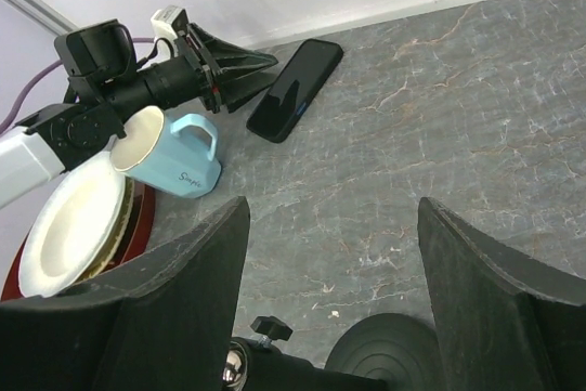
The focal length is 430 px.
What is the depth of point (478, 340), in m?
0.09
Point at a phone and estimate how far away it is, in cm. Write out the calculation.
Position in the image: (315, 59)
Edge pixels: (261, 136), (327, 41)
Size in pixels = sqrt((327 - 261)^2 + (136 - 41)^2) = 116 px
Actual size: about 15.1 cm
Depth = focal length * actual size / size in pixels = 430 * 15.1 / 116 = 56.0 cm
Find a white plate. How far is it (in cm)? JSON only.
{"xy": [75, 223], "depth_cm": 58.9}
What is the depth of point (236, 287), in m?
0.13
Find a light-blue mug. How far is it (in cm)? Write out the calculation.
Position in the image: (159, 154)
Edge pixels: (124, 129), (220, 169)
Size in pixels = sqrt((220 - 124)^2 + (169 - 129)^2) = 104 px
Actual size: about 12.0 cm
Depth = focal length * actual size / size in pixels = 430 * 12.0 / 104 = 49.6 cm
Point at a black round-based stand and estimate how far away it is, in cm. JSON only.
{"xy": [392, 349], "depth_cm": 31.2}
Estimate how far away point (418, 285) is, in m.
0.34
